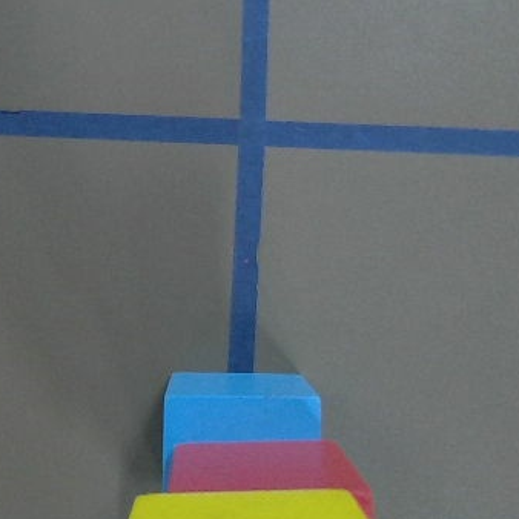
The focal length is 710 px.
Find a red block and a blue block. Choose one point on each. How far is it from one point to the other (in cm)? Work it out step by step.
Red block: at (234, 466), depth ≈ 19.9 cm
Blue block: at (209, 406), depth ≈ 21.8 cm
Difference in the image plane ≈ 1.4 cm
Depth difference = 21.8 − 19.9 = 1.9 cm
Straight-line distance = √(difference in the image plane² + depth difference²) = √(1.4² + 1.9²) = 2.4 cm
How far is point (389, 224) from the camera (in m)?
0.268
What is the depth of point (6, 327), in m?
0.272
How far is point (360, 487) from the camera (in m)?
0.185
